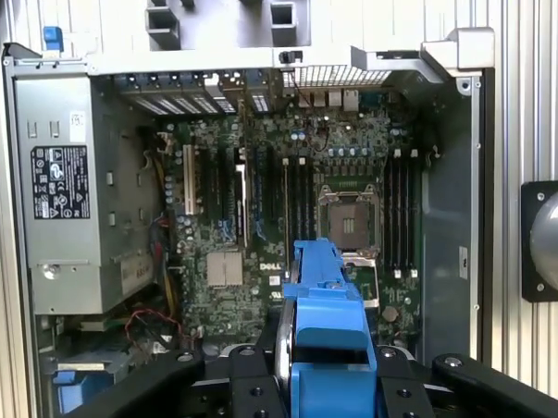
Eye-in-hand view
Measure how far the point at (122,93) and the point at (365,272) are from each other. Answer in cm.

approx 34.3 cm

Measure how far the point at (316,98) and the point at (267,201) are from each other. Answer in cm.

approx 13.7 cm

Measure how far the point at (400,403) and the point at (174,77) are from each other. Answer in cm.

approx 33.3 cm

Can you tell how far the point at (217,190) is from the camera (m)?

I'd say 0.467 m.

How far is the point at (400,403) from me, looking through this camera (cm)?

Roughly 8.4 cm.

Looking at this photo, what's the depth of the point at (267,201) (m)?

Roughly 0.464 m from the viewpoint.

